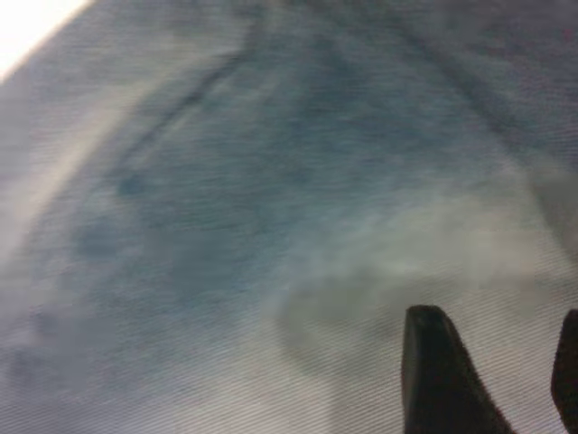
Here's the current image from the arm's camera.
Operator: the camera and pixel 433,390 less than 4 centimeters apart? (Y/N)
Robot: N.
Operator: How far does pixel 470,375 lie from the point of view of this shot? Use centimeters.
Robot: ~9.4 centimeters.
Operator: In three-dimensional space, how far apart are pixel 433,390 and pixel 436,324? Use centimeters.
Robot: ~2.5 centimeters.
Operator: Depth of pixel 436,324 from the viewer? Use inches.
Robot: ~4.5 inches.
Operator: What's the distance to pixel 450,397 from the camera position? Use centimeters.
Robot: ~8.7 centimeters.
